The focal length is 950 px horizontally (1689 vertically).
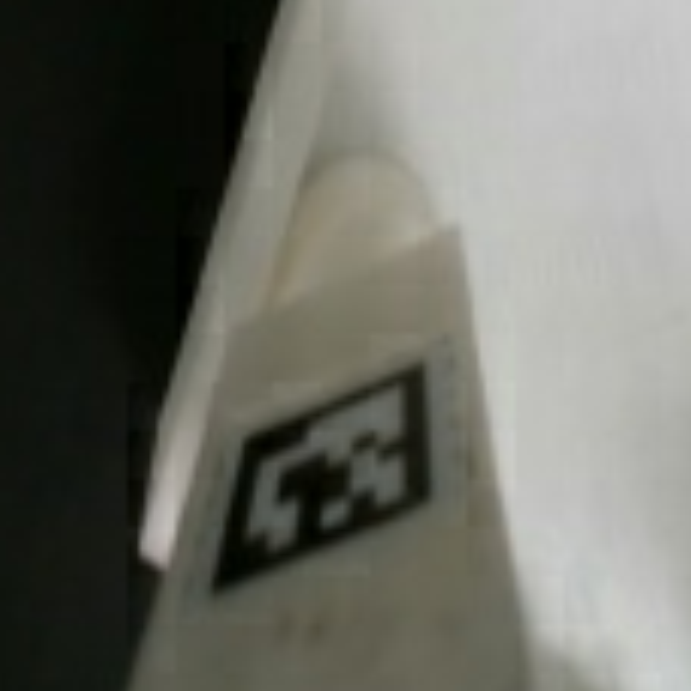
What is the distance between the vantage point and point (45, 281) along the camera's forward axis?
6.20 inches

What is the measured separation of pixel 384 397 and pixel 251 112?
0.209 ft

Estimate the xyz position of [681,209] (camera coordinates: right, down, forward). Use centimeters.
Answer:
(5.8, -1.3, 16.6)

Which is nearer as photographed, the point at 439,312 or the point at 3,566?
the point at 439,312

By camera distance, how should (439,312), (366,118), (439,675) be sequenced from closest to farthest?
(439,675) → (439,312) → (366,118)

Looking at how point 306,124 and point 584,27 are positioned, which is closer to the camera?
point 306,124

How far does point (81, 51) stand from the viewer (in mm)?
152

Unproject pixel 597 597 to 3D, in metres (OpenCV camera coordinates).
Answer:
(0.045, 0.025, 0.175)

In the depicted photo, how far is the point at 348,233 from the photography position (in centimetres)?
15.7

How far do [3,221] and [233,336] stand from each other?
0.163ft

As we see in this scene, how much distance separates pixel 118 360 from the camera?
0.16m

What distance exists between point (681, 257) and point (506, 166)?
33 mm

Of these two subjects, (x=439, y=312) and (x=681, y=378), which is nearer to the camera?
(x=439, y=312)

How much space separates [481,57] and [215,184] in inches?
1.81

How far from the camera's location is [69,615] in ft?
0.55

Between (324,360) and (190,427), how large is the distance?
0.03 meters

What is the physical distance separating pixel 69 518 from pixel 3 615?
1.5cm

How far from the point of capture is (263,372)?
0.12 m

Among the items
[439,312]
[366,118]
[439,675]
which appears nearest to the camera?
[439,675]

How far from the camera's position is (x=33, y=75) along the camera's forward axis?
5.98 inches

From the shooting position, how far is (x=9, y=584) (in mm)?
165

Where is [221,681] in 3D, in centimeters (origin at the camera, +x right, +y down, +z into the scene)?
(-1.0, 1.5, 7.8)

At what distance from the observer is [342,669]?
7.4 cm
